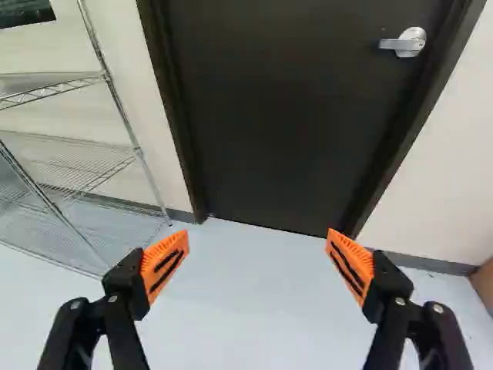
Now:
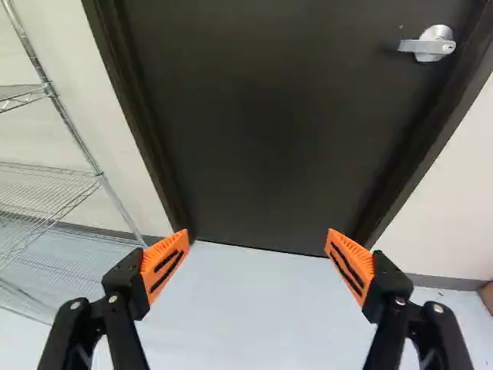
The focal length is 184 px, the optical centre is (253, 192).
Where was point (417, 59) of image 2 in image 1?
[397, 55]
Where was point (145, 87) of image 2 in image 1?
[179, 77]
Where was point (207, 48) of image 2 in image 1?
[230, 46]
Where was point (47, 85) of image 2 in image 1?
[105, 71]
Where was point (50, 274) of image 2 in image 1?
[87, 233]
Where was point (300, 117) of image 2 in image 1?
[302, 104]
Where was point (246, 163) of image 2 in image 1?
[256, 144]
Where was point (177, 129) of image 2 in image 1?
[201, 113]
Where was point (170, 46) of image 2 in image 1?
[201, 45]
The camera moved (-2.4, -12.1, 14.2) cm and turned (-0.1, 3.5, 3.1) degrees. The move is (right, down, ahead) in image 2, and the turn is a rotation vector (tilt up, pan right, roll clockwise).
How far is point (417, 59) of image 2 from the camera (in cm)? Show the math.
Match in image 1: (397, 55)
Lens distortion: too large to triangulate
Depth ≈ 47.0 cm
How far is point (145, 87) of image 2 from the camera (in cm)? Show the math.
Match in image 1: (179, 77)
Lens distortion: small
Corrected for the turn = (179, 77) rotated by (0.1, -3.5, -3.1) degrees = (159, 78)
Parallax in x = 159 − 145 = 14 px
Pixels from centre = 159 − 253 = -94 px
Depth = (focal length × move right − pixels from centre × move ahead) ÷ parallax = (184 × (-2.4) − (-94) × 14.2) ÷ 14 = (-441.6 − (-1334.8)) ÷ 14 = 893.2 ÷ 14 = 63.8 cm
